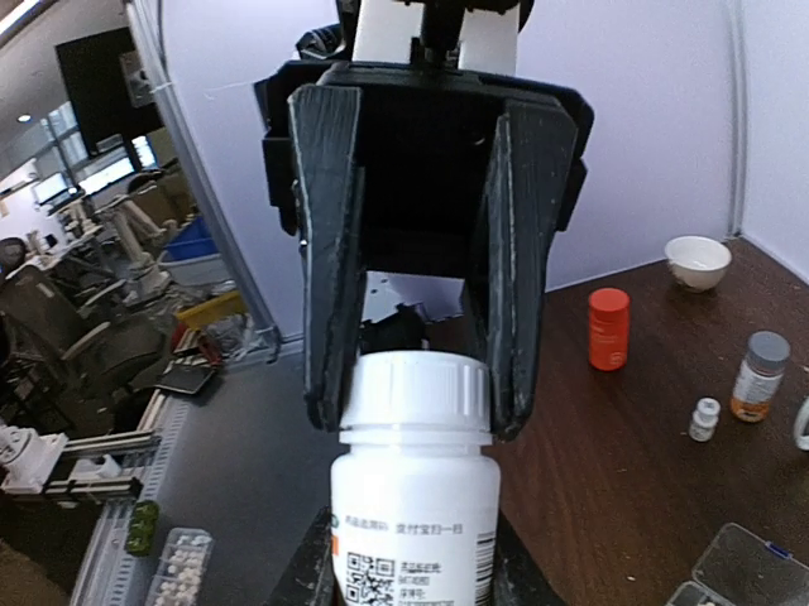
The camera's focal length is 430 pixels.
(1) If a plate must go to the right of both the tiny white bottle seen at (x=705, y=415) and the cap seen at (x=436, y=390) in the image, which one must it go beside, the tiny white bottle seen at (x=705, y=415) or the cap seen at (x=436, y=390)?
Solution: the tiny white bottle
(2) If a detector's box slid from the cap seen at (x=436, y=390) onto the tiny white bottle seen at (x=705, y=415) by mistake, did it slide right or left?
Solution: right
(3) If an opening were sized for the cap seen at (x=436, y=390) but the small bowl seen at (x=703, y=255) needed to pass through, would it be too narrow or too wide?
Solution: too narrow
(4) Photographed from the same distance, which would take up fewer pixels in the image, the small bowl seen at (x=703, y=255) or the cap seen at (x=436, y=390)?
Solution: the cap
